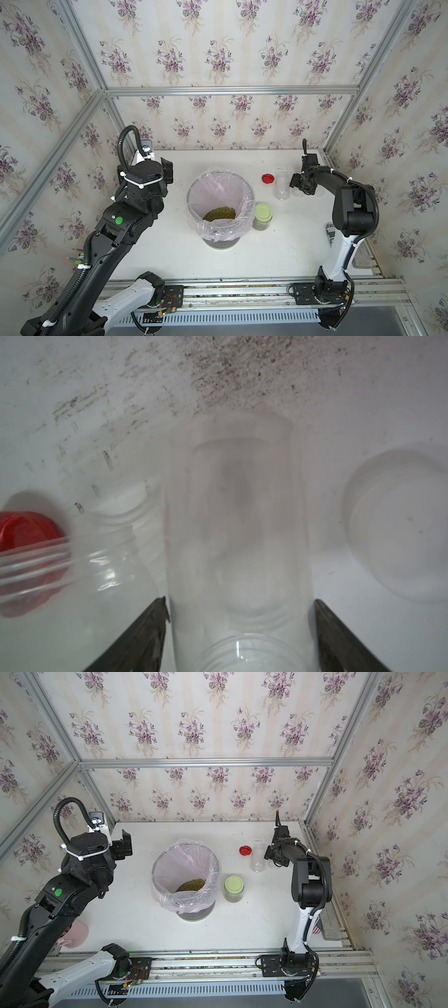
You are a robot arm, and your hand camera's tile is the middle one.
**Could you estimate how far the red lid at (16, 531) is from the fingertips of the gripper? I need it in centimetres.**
16.3

